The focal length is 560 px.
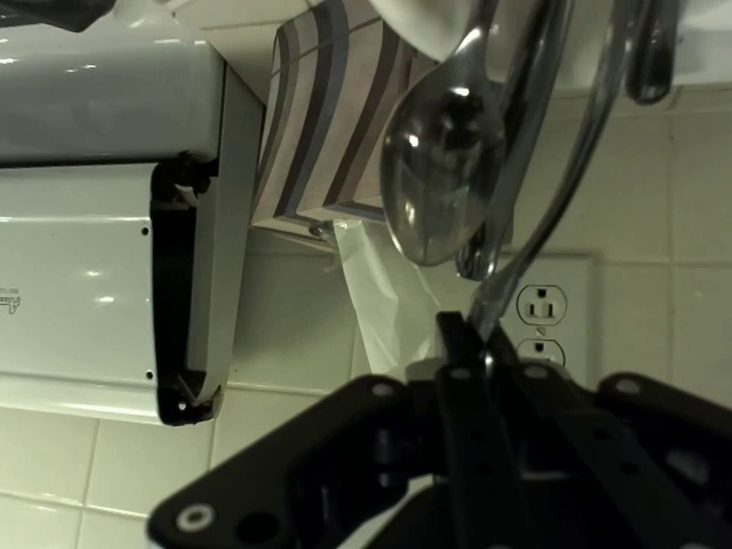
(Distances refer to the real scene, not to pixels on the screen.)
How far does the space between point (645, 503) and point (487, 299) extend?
0.292 feet

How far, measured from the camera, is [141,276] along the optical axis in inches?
13.87

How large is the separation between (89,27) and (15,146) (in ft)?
0.814

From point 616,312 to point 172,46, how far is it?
0.364 metres

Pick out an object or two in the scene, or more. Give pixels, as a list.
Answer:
- spoon (442, 175)

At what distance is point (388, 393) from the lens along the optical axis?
0.118 meters

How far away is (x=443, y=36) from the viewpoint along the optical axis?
167 mm

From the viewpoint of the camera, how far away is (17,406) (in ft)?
1.302

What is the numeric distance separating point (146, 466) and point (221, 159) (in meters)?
0.263

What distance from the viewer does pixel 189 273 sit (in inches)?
15.46

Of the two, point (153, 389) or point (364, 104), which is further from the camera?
point (153, 389)

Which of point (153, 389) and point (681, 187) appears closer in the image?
point (153, 389)

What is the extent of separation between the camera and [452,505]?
7.8 centimetres

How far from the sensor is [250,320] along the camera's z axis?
0.466 m

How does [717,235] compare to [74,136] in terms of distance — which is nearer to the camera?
[717,235]

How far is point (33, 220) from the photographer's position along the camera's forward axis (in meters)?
0.373

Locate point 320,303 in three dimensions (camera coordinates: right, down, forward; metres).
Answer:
(-0.037, 0.024, 0.453)

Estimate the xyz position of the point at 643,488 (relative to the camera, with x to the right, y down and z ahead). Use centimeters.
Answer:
(4.1, 3.2, 8.3)
